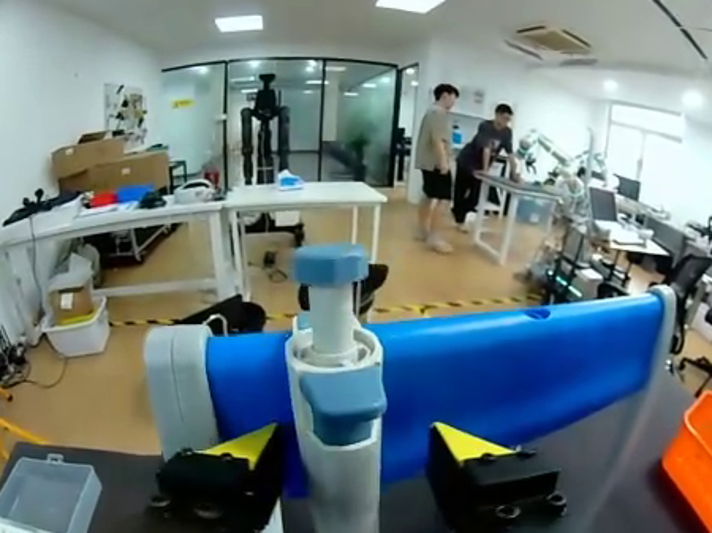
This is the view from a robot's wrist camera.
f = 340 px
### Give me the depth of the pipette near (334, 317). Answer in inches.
Approximately 3.8 inches.

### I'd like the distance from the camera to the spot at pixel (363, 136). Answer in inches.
I'd say 217.5 inches.

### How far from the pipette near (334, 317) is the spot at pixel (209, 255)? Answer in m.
That's roughly 3.009 metres.

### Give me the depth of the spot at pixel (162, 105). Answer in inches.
Approximately 174.3 inches.

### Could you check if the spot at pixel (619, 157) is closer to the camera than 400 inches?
Yes

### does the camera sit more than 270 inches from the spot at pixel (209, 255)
No

